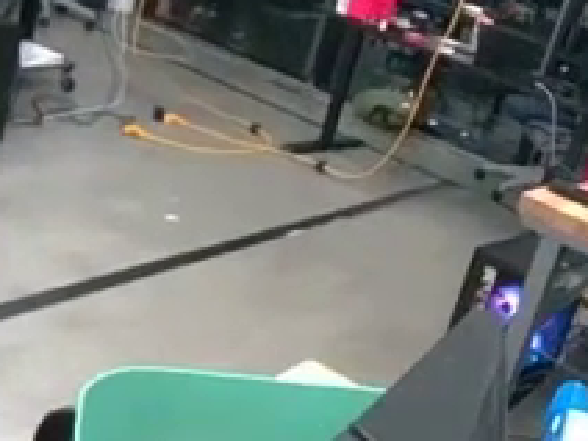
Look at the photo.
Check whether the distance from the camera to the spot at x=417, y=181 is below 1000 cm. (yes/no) Yes.
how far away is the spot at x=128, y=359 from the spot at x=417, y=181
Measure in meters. Roughly 2.60 m.
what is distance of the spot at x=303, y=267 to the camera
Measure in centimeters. Roughly 341 cm.
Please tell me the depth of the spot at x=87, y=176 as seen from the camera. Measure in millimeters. Roughly 3739 mm.
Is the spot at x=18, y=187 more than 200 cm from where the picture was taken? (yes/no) Yes.
